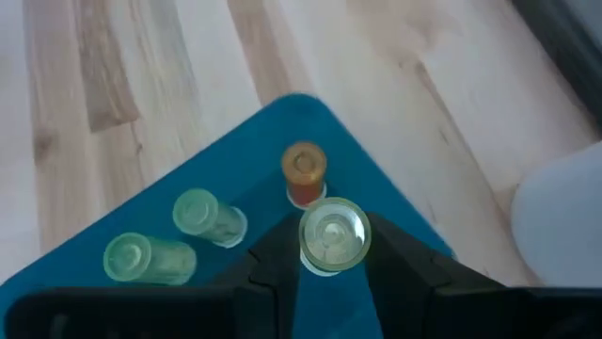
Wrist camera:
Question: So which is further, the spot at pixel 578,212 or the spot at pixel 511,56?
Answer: the spot at pixel 511,56

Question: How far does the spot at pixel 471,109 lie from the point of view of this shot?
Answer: 23.0 centimeters

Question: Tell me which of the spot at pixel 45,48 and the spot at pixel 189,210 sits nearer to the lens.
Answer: the spot at pixel 189,210

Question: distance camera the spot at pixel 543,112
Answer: 22.7 centimeters

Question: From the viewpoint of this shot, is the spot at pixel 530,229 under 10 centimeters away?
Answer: no

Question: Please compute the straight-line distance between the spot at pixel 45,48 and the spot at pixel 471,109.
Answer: 35.6 centimeters

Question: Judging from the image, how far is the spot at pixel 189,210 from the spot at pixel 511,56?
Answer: 26.7 centimeters

